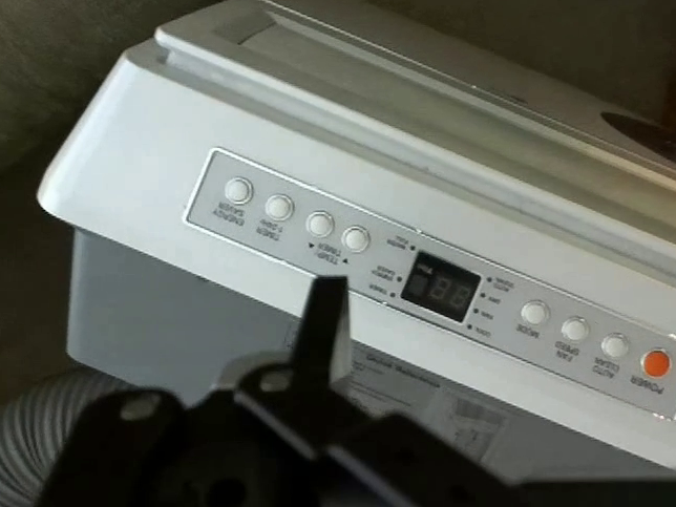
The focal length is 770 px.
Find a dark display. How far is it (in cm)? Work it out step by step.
Position in the image: (440, 283)
Opposite edges: (409, 274), (471, 300)
Span in pixels = sqrt((471 - 409)^2 + (300 - 274)^2) = 67 px
Actual span: about 4.0 cm
Depth = focal length * actual span / span in pixels = 770 * 4.0 / 67 = 46.0 cm
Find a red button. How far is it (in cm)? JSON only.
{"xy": [655, 362], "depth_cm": 45.8}
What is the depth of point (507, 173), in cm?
45.8
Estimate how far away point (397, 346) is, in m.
0.458
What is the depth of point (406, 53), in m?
0.630
